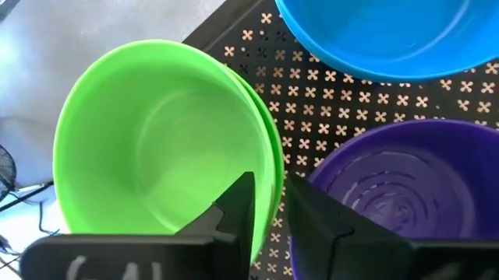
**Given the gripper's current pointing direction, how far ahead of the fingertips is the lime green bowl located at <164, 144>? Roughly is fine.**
Close to 3 cm.

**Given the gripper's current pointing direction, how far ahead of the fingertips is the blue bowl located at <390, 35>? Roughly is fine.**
Close to 7 cm.

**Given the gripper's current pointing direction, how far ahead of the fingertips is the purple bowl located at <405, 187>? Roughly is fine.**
Close to 5 cm.

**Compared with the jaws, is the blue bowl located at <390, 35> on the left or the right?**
Right, as far as I can tell.

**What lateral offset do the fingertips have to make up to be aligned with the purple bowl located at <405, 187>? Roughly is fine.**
I'd say 9 cm to the right.

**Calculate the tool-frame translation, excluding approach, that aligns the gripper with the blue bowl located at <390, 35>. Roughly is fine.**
Move 7 cm to the right and 6 cm up.

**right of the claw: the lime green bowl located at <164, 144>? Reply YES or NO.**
NO

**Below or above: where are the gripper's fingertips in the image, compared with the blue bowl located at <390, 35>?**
In the image, the gripper's fingertips are below the blue bowl located at <390, 35>.

